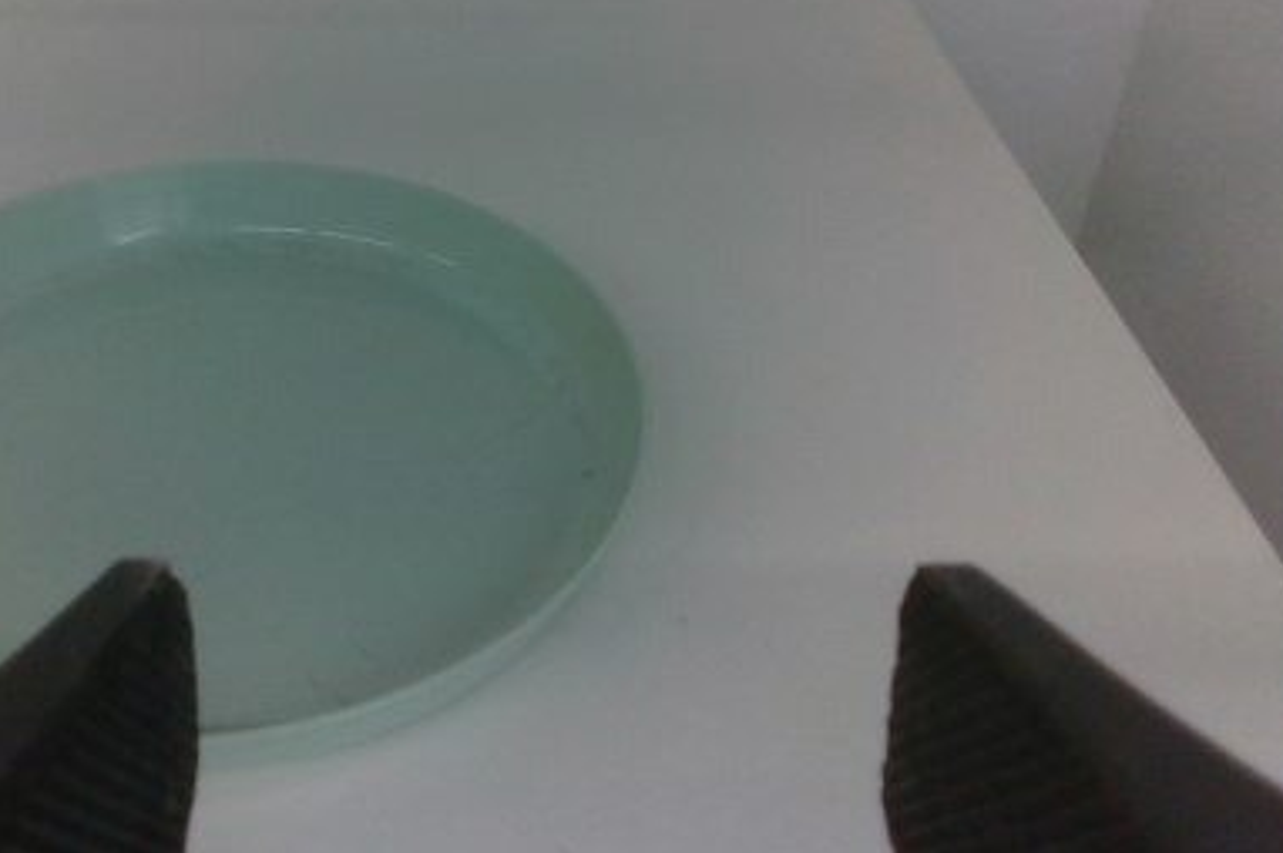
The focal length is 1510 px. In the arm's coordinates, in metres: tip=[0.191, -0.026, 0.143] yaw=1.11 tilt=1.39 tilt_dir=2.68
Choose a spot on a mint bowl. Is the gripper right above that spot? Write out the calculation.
Mint bowl: at (206, 431)
Where the gripper would land: below the image
Error right in the image ≈ -0.066 m
Error up in the image ≈ 0.189 m
Image right, in the arm's axes = (cos(yaw), sin(yaw)) = (cos(1.11), sin(1.11)) = (0.445, 0.896)
Image up, in the arm's axes = (-sin(yaw), cos(yaw)) = (-0.896, 0.445)
Move = error right × image right + error up × image up = -0.066 × (0.445, 0.896) + 0.189 × (-0.896, 0.445) = (-0.199, 0.025) m
Goal = tip + move = (0.191, -0.026) + (-0.199, 0.025) = (-0.008, -0.001) m
Distance to move = √((-0.199)² + 0.025²) = 0.201 m
Lined up (within 0.02 m)? 0.201 ≥ 0.02, so no
